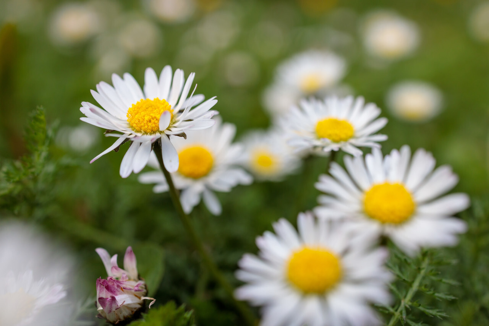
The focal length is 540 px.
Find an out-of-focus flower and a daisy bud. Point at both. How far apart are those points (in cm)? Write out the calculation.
Out-of-focus flower: at (314, 276), depth ~ 7.7 cm
Daisy bud: at (120, 289), depth ~ 7.7 cm
Gap across the image ~ 2.8 cm
Depth gap = 7.7 - 7.7 = 0.0 cm
Straight-line distance = sqrt(gap across the image**2 + depth gap**2) = sqrt(2.8**2 + 0.0**2) = 2.8 cm
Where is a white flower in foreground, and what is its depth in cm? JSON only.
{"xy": [395, 198], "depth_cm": 8.5}
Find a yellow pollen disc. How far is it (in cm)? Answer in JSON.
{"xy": [314, 270], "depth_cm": 7.8}
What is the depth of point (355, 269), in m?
0.078
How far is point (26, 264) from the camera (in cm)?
9.4
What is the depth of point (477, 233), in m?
0.105
